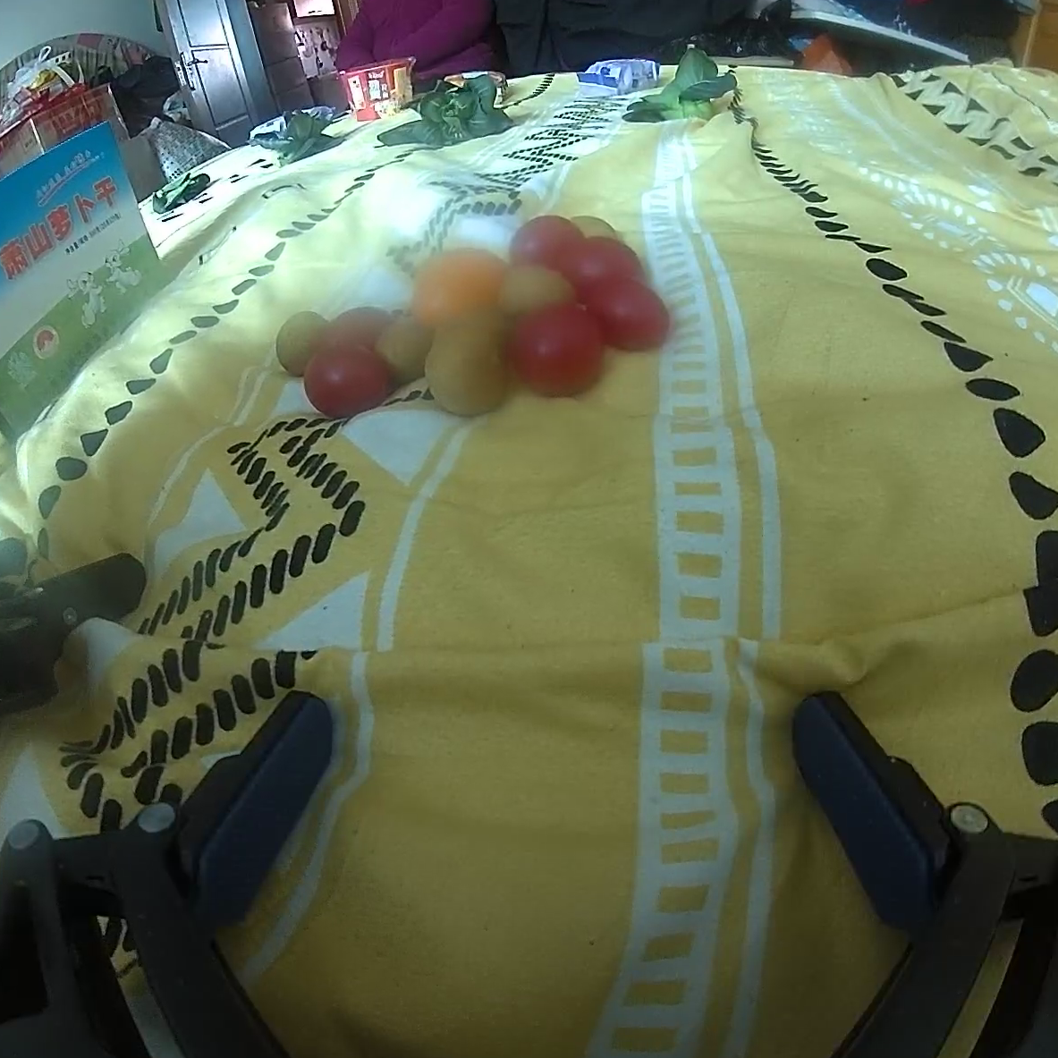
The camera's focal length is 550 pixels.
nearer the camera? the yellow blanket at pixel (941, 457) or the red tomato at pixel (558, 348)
yellow blanket

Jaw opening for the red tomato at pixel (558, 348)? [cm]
2.7

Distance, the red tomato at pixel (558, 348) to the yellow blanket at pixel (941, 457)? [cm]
10.7

